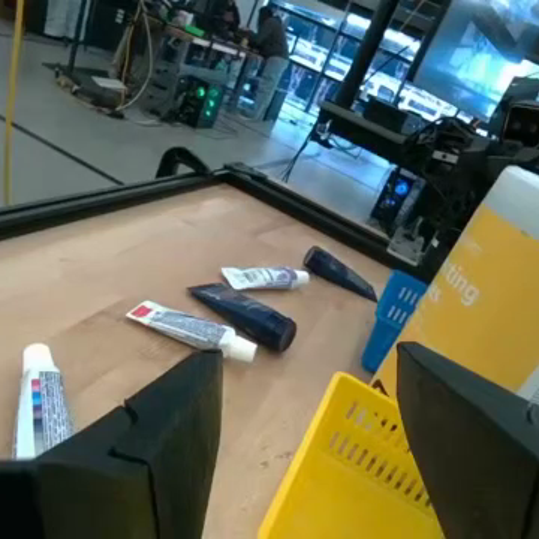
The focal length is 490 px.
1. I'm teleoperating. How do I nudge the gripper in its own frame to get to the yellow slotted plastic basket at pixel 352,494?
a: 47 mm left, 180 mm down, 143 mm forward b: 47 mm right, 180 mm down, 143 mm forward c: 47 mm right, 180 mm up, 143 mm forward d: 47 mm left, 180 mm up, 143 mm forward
b: 47 mm right, 180 mm down, 143 mm forward
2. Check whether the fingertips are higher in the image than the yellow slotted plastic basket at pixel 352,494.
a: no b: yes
b: yes
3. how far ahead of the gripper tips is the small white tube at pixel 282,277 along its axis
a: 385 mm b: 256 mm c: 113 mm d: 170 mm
a: 385 mm
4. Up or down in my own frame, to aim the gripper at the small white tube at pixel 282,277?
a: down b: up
a: down
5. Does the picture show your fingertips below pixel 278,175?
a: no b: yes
b: yes
